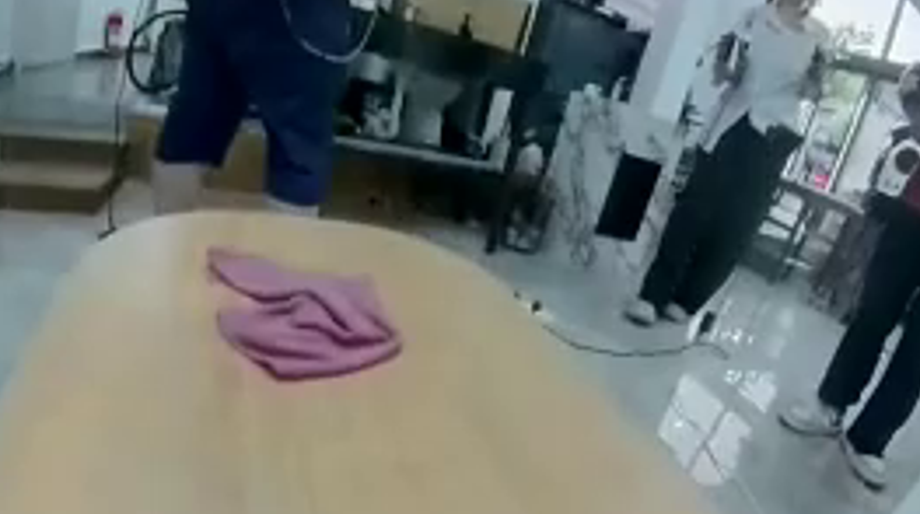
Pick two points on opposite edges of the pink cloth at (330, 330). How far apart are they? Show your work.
True span ≈ 15.0 cm
Opposite edges: (233, 310), (401, 346)
Span in the image = √((401 − 233)² + (346 − 310)²) = 172 px
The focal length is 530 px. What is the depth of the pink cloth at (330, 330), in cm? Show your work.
Distance = focal length × true span ÷ span in the image = 530 × 15.0 ÷ 172 = 46.2 cm
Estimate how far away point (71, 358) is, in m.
0.331
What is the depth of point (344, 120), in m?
2.183
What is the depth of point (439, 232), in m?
2.359
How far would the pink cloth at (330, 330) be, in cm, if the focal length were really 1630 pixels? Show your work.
Distance = focal length × true span ÷ span in the image = 1630 × 15.0 ÷ 172 = 142.2 cm
